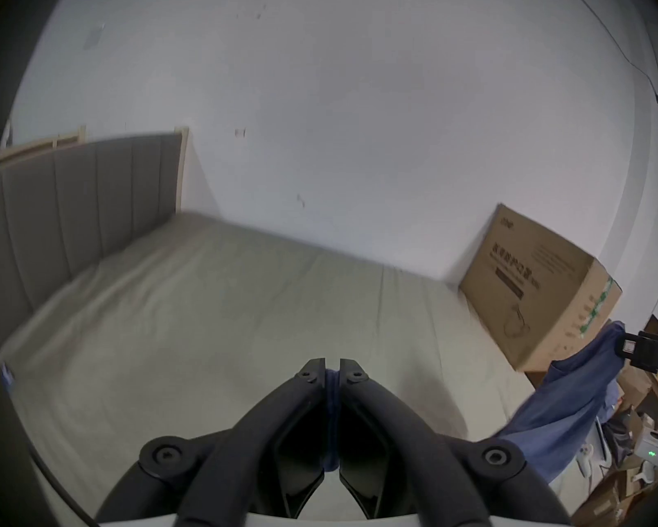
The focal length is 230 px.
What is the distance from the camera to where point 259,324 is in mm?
539

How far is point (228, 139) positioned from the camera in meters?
0.838

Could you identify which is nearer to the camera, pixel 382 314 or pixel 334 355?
pixel 334 355

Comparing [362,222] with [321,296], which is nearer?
[321,296]

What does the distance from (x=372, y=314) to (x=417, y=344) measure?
0.169 m

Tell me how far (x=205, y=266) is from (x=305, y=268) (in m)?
0.347

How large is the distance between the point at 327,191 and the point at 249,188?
13.34 inches

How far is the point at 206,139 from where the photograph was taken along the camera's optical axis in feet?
2.732

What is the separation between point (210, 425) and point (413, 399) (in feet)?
1.408

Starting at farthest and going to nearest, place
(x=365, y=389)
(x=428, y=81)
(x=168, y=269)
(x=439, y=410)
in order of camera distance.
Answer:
1. (x=428, y=81)
2. (x=168, y=269)
3. (x=439, y=410)
4. (x=365, y=389)

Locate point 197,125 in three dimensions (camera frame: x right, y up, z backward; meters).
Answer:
(-0.585, 0.606, -0.797)

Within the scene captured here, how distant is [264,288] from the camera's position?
26.35 inches

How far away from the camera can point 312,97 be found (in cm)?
76.5

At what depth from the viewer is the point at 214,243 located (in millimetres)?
802

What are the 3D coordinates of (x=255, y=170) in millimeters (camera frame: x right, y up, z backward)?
(-314, 394, -907)

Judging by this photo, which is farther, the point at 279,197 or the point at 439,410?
the point at 279,197

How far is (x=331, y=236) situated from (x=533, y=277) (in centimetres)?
88.0

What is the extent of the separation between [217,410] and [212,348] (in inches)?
5.64

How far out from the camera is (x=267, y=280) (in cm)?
71.0

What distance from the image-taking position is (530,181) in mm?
856

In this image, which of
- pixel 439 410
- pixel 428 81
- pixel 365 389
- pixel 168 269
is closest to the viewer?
pixel 365 389

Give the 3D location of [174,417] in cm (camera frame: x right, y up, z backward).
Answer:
(-26.3, -26.2, -27.9)

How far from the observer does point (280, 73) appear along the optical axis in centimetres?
71.2
